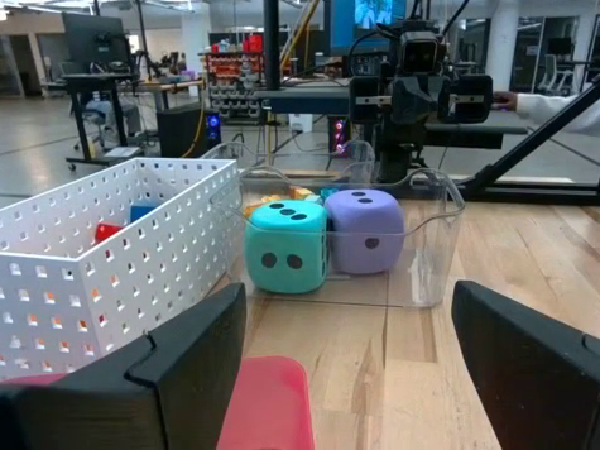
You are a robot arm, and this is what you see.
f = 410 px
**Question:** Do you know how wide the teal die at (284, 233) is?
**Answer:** 8.2 centimeters

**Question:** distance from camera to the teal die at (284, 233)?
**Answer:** 41.2 centimeters

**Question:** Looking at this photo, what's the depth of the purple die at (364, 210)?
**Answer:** 45.3 centimeters

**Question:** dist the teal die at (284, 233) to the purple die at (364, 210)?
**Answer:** 9.7 centimeters

